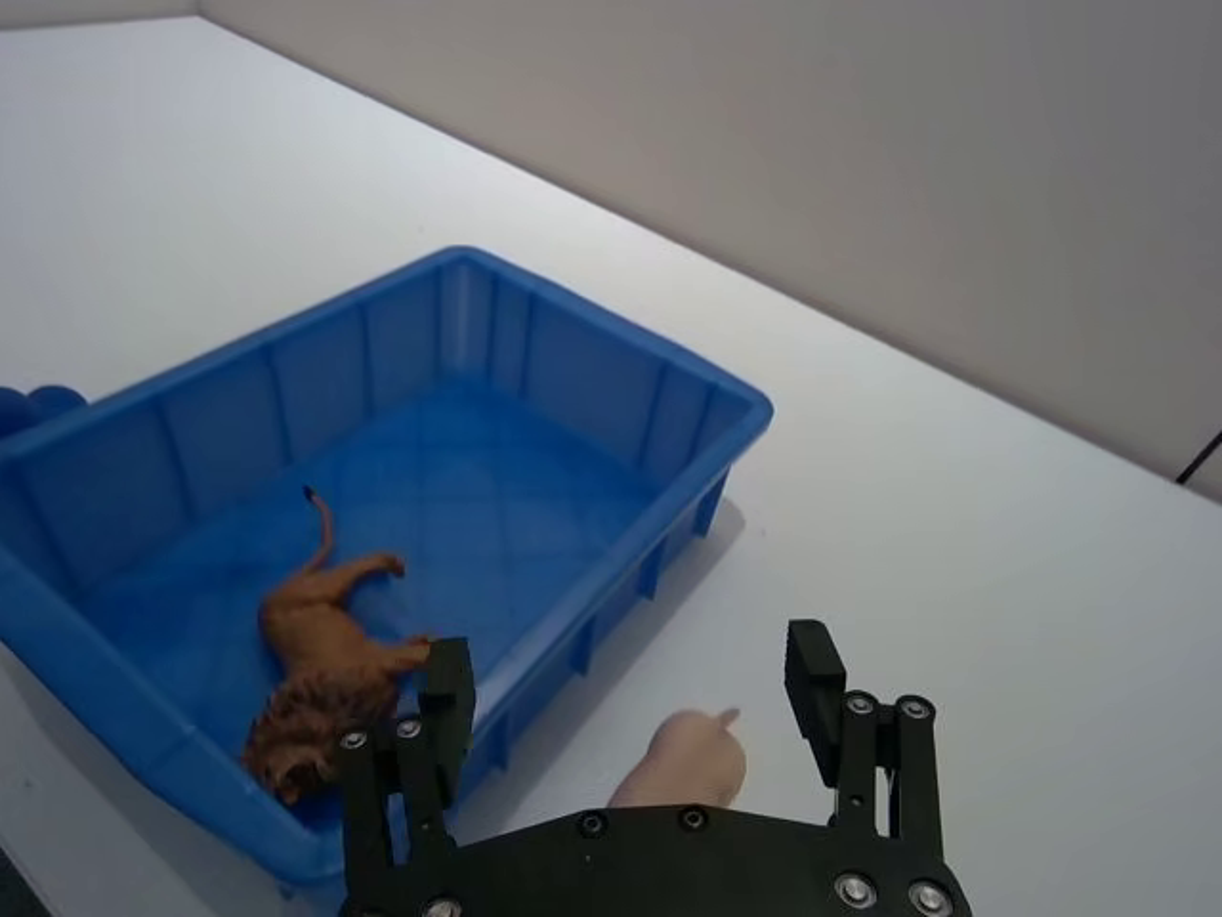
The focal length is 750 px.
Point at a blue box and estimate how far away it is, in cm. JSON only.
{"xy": [493, 430], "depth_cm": 37.6}
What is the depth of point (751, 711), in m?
0.290
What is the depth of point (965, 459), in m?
0.437
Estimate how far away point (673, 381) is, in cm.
33.3
